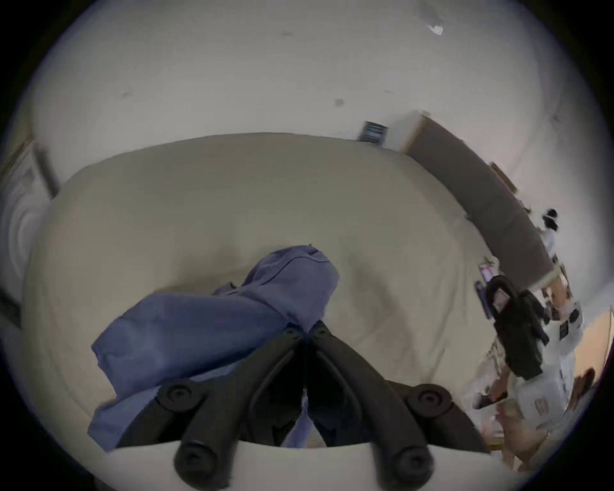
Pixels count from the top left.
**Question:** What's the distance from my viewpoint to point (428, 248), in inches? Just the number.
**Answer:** 19.6

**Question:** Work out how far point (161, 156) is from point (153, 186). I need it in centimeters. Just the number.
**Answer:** 20.9

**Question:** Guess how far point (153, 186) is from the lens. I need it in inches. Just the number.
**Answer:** 14.6

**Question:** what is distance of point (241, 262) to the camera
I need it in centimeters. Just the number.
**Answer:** 32.0

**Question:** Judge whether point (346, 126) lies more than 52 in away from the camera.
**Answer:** no

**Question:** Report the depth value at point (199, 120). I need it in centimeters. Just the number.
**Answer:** 54.3

